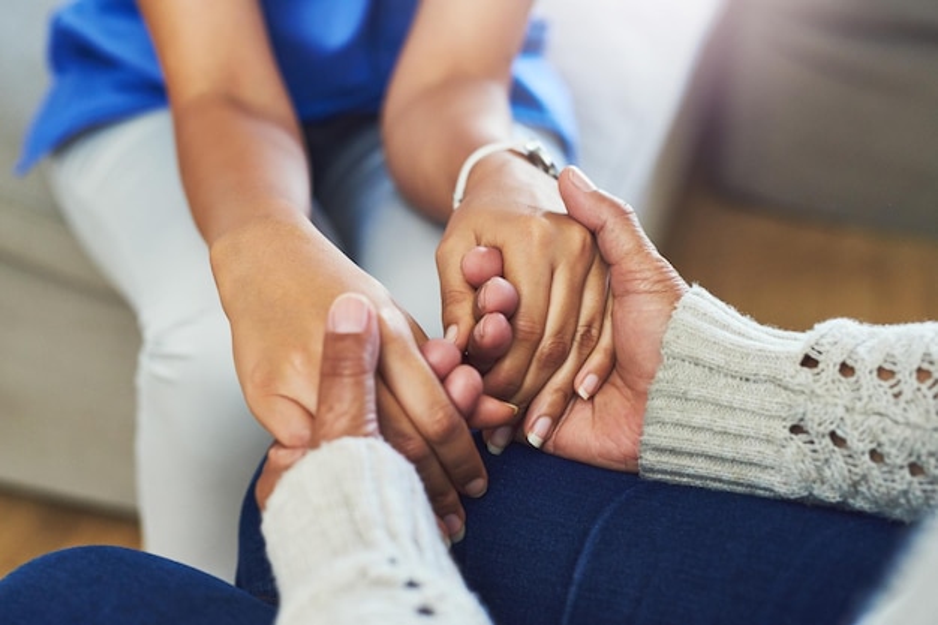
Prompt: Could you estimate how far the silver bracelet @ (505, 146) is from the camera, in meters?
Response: 0.76 meters

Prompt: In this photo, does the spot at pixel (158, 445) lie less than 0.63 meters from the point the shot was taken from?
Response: no

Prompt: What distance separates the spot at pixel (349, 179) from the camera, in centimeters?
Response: 89 centimeters

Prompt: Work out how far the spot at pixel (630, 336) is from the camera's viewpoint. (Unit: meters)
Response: 0.68 meters

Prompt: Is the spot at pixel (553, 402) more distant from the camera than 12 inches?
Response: yes

